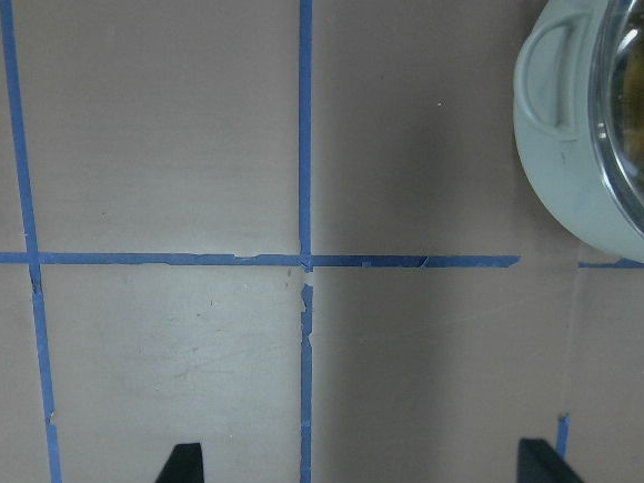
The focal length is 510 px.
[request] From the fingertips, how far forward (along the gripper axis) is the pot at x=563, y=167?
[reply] 0.186 m
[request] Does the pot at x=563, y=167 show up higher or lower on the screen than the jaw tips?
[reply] higher
